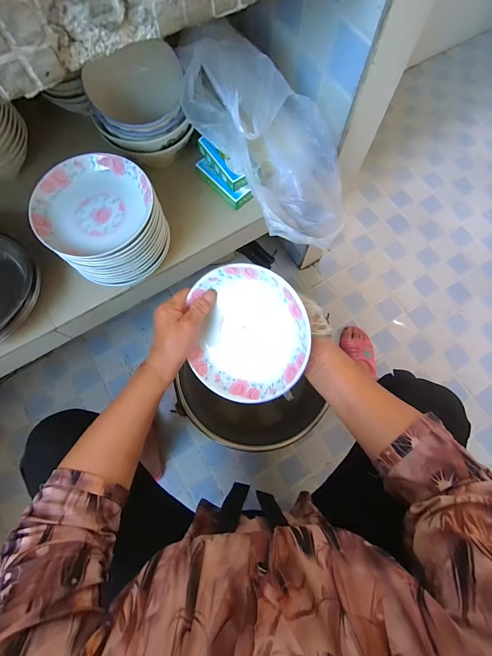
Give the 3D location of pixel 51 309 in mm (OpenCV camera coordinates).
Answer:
(-347, -33, 529)

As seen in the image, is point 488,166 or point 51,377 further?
point 488,166

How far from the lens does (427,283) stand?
0.933m

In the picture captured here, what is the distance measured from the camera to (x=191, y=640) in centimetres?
20.7

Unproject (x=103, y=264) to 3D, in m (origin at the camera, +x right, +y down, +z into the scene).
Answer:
(-0.221, -0.099, 0.457)

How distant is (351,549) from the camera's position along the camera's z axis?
0.949ft

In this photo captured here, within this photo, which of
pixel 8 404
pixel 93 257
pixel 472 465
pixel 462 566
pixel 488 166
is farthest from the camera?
pixel 488 166

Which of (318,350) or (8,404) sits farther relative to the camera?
(8,404)

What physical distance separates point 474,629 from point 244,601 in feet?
0.531

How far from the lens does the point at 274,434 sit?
0.770 m

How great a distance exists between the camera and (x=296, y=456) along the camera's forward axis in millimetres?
813

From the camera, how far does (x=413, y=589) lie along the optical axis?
0.232 m

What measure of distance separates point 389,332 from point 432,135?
77.9cm

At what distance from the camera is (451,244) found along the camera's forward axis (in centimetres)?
96.1

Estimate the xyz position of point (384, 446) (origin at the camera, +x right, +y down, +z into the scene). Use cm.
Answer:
(16.2, 13.9, 34.7)

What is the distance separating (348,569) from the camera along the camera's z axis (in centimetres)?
26.4

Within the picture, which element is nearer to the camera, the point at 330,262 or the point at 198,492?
the point at 198,492

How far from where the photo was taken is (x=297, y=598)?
243mm

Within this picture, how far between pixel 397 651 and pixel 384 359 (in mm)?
754

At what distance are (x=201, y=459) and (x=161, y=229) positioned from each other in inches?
24.32

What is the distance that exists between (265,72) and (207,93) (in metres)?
0.094

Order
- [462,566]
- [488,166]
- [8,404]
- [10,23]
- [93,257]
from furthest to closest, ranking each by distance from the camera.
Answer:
[488,166], [8,404], [93,257], [462,566], [10,23]

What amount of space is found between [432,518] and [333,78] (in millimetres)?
609
